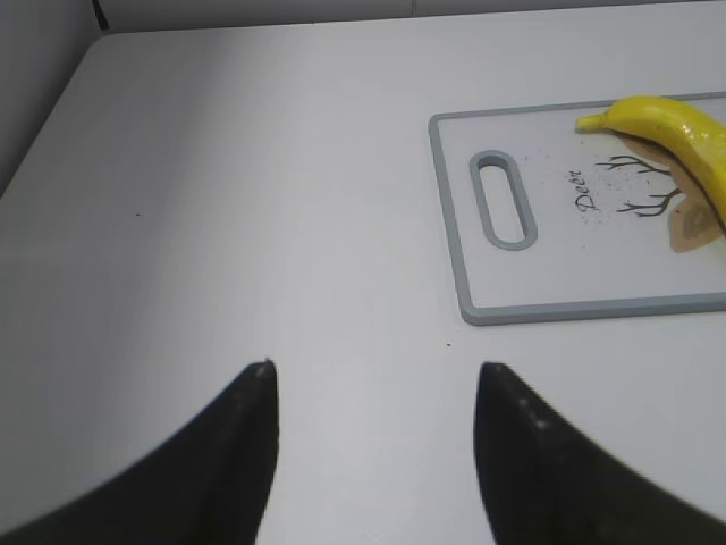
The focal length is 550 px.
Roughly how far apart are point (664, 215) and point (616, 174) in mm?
52

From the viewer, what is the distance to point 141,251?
1.452 feet

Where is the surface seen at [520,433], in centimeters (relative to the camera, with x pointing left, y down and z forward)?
(-2.5, 2.8, 9.0)

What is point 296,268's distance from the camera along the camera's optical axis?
0.422m

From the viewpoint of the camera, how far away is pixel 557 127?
1.638 ft

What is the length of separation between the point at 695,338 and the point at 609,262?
73 mm

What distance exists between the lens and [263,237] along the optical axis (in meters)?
0.444

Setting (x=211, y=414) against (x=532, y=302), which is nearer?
(x=211, y=414)

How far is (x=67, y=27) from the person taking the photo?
2.041 ft

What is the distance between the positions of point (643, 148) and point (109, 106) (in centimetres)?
50.9

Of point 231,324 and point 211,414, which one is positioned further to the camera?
point 231,324

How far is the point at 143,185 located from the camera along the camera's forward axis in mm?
491

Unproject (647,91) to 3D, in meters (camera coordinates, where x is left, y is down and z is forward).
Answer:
(-0.266, -0.156, 0.531)

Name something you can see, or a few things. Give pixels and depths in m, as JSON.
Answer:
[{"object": "board", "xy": [545, 274], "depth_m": 0.398}]

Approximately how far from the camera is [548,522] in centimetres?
7.8

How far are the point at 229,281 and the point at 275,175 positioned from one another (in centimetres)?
11.7

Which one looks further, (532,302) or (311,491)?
(532,302)

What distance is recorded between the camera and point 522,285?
0.392 metres
